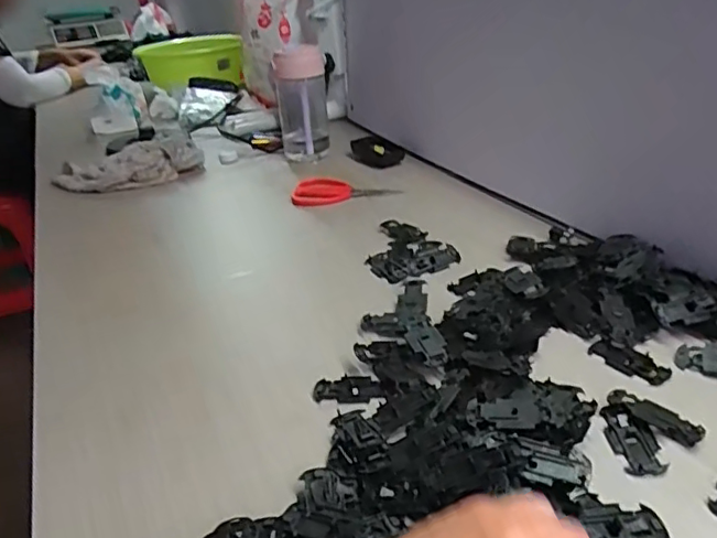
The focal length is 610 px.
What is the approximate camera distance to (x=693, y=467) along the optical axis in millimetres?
396

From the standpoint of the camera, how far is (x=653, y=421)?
1.411ft

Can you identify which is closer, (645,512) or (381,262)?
(645,512)

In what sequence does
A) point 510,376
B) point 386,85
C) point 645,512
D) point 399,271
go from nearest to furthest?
point 645,512
point 510,376
point 399,271
point 386,85

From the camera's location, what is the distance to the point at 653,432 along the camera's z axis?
0.42 metres

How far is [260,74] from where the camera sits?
4.464 ft

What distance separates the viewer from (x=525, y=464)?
360 mm

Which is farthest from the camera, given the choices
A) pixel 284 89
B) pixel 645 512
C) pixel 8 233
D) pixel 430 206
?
pixel 8 233

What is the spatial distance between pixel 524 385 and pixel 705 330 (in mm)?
174

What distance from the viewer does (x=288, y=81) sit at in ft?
3.09

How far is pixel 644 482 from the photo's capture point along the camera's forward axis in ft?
1.28

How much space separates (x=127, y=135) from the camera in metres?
1.17

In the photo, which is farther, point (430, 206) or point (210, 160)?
point (210, 160)

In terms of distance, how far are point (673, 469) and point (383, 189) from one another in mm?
546

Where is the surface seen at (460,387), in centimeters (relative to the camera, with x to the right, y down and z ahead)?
(7.6, 8.7, 45.2)

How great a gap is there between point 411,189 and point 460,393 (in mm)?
459

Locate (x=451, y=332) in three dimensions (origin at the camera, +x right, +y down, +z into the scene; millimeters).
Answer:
(80, 55, 530)

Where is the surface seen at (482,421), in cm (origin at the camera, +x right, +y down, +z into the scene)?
(8.4, 10.3, 41.3)

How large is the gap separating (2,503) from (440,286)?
3.943 feet

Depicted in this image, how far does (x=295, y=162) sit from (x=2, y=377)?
101.1 centimetres

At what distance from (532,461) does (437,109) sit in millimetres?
998

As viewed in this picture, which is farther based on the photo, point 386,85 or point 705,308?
point 386,85

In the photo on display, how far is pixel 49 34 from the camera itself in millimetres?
2229
